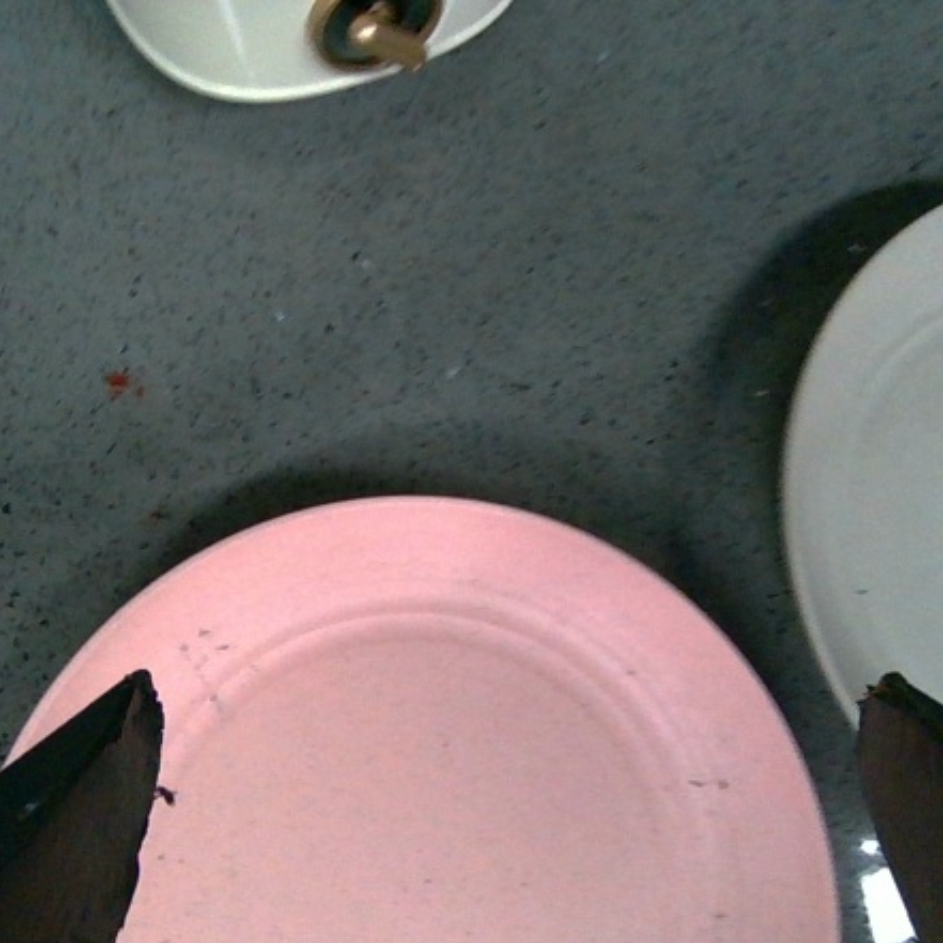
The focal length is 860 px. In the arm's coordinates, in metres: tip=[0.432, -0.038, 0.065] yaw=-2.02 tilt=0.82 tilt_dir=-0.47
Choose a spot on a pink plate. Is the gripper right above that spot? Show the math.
Pink plate: at (486, 781)
Where the gripper would land: (440, 750)
Offset right in the picture ~ 0.013 m
Offset up in the picture ~ -0.009 m
Picture right, in the arm's axes = (cos(yaw), sin(yaw)) = (cos(-2.02), sin(-2.02)) = (-0.434, -0.901)
Picture up, in the arm's axes = (-sin(yaw), cos(yaw)) = (0.901, -0.434)
Move = offset right * picture right + offset up * picture up = 0.013 * (-0.434, -0.901) + (-0.009) * (0.901, -0.434) = (-0.014, -0.008) m
Target = tip + move = (0.432, -0.038) + (-0.014, -0.008) = (0.418, -0.046) m
Distance to move = sqrt((-0.014)**2 + (-0.008)**2) = 0.016 m
Lined up (within 0.02 m)? 0.016 < 0.02, so yes
